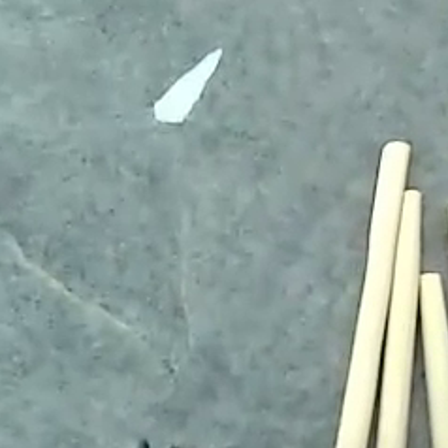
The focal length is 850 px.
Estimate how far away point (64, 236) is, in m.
0.16
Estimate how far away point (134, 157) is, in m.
0.16
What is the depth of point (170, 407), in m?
0.15
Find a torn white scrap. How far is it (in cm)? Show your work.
Location: (174, 106)
Opposite edges: (159, 121), (219, 61)
Span in the image = sqrt((219 - 159)^2 + (121 - 61)^2) = 85 px
Physical span ≈ 1.6 cm
Distance from the camera = focal length * physical span / span in the image = 850 * 1.6 / 85 = 16.0 cm
